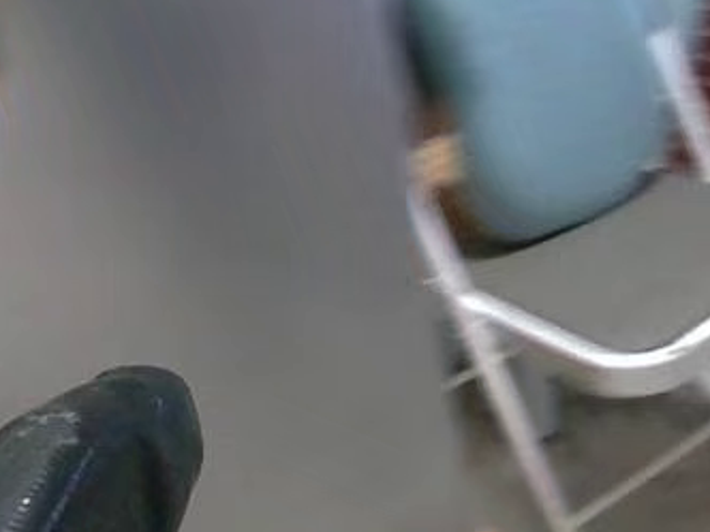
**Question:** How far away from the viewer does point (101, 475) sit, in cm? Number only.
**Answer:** 7.4

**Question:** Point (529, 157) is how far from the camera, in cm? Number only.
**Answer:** 95.8

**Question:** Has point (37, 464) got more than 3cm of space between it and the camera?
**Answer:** Yes.

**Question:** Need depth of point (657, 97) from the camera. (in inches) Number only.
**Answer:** 41.1

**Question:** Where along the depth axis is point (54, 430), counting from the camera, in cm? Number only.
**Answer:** 7.6

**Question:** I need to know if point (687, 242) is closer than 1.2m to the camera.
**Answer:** Yes.

